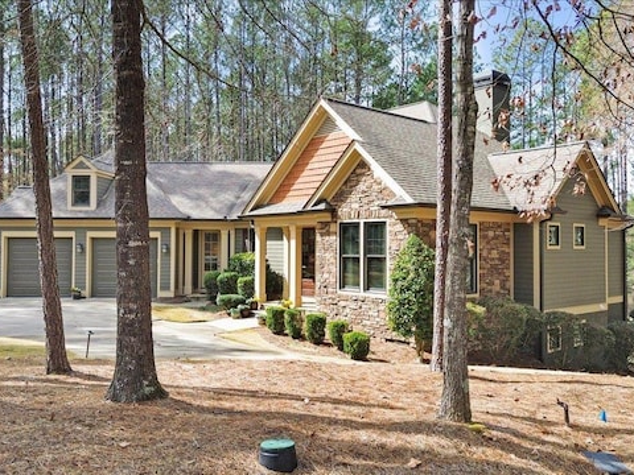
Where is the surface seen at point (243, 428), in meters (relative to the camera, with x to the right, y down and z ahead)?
(-0.60, 1.56, 4.46)

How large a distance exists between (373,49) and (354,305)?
1434 cm

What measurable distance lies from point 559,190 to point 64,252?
53.1 feet

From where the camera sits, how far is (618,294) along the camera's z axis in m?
16.1

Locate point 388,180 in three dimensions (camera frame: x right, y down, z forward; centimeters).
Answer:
(155, -124, 1164)

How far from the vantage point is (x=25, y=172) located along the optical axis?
3541 centimetres

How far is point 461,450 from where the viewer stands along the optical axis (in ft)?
13.8

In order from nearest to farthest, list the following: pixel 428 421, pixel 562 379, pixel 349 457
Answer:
pixel 349 457, pixel 428 421, pixel 562 379

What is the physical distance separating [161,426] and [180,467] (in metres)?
0.86

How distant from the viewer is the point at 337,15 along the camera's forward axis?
23.0 feet

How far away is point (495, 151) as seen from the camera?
1684 centimetres

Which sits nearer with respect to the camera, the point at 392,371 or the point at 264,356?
the point at 392,371

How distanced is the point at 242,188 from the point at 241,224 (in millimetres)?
2626

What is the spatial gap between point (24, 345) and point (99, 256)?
918cm

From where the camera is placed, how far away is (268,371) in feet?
24.8

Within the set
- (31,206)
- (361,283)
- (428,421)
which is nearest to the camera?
(428,421)

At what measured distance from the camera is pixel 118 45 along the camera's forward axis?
521cm

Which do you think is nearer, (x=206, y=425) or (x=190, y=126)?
(x=206, y=425)

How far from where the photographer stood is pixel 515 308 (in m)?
11.3

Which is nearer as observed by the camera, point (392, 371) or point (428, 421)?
point (428, 421)

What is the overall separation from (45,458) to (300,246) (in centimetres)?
1072

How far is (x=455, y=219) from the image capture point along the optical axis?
4.86m

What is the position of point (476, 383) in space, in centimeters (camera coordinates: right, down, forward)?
(219, 201, 741)
